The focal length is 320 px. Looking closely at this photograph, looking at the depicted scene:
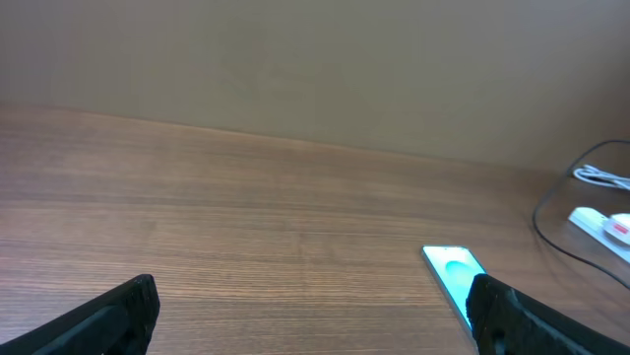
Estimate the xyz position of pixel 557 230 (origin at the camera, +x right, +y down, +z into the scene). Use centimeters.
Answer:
(40.4, 8.7, 52.8)

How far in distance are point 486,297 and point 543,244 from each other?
503mm

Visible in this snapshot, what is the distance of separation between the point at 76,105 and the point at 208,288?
1.524 ft

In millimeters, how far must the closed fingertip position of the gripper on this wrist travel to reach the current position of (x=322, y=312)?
223

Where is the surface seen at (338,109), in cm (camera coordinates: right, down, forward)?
(4.3, -13.2, 61.6)

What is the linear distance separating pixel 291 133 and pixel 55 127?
38.1 cm

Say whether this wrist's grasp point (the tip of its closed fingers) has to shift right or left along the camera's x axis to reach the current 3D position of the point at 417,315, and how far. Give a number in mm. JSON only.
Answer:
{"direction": "right", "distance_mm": 103}

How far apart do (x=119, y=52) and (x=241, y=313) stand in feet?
1.550

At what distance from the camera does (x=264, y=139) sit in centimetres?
59.9

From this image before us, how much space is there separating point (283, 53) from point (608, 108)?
2.354ft

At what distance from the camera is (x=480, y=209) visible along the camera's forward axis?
53.7 cm

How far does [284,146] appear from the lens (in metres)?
0.592

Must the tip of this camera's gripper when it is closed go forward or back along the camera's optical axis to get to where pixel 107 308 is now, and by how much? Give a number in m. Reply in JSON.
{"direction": "back", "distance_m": 0.023}

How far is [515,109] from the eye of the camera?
26.21 inches

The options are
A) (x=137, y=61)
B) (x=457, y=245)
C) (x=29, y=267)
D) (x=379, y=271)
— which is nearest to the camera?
(x=29, y=267)

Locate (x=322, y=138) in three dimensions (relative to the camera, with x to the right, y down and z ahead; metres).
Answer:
(0.013, -0.080, 0.644)

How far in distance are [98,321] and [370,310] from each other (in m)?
0.281

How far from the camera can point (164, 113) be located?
57.6 centimetres

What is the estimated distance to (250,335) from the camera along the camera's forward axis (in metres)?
0.264

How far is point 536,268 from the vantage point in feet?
1.392

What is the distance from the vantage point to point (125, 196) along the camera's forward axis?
1.251 feet

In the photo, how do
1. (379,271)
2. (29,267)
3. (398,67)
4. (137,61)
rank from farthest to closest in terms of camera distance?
(398,67) > (137,61) > (379,271) > (29,267)

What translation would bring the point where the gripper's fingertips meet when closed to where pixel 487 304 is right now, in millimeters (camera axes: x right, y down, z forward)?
(47, 0, -10)

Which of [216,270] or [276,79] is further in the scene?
[276,79]

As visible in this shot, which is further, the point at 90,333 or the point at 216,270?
the point at 216,270

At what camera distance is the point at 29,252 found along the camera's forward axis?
288mm

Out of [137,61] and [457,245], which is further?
[137,61]
